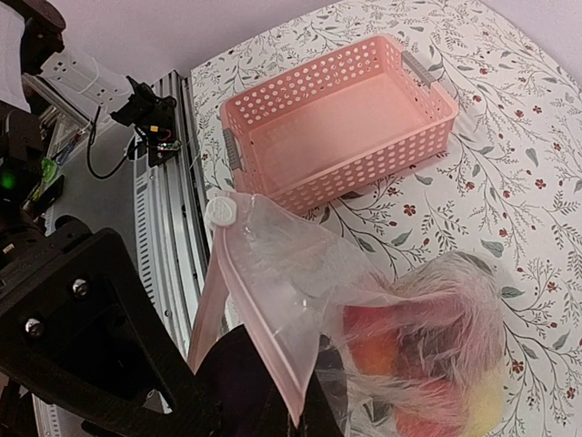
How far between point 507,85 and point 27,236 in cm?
62.5

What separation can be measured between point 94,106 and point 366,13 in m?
0.743

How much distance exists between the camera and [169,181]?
54.5 cm

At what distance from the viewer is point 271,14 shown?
66.8 cm

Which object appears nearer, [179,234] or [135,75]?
[179,234]

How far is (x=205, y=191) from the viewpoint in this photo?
1.664ft

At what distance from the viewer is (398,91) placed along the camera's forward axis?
0.461 metres

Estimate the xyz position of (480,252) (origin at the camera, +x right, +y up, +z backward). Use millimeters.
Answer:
(232, -45, -332)

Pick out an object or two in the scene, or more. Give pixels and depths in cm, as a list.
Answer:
- basket (336, 119): 47.5 cm

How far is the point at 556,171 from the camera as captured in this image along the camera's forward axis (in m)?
0.328

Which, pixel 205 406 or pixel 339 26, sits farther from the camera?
pixel 339 26

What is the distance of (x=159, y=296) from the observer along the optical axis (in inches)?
17.74

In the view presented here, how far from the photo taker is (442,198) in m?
0.375

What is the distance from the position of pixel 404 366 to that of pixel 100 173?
0.734 m

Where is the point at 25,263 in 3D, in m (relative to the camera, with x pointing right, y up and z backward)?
(-0.102, -0.018, -0.087)

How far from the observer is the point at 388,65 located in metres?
0.454

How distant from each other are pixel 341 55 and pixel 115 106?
40.2cm

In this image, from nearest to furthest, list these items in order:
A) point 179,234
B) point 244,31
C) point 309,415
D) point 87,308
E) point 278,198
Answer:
point 309,415 → point 87,308 → point 278,198 → point 179,234 → point 244,31
